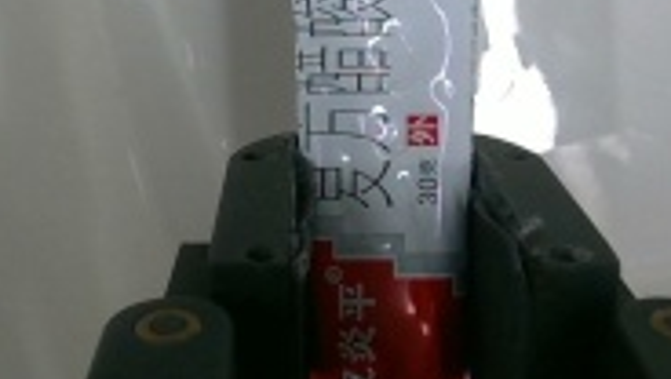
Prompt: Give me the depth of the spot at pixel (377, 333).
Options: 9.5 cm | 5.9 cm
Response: 9.5 cm

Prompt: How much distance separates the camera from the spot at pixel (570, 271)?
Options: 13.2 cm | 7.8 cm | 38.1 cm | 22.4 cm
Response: 7.8 cm

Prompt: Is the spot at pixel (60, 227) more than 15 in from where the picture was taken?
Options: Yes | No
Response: No

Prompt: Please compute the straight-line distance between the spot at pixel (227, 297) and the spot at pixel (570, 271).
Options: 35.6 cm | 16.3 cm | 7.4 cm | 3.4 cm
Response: 3.4 cm

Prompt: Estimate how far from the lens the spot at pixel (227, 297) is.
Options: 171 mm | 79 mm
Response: 79 mm

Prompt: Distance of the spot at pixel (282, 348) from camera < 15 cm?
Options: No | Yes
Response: Yes

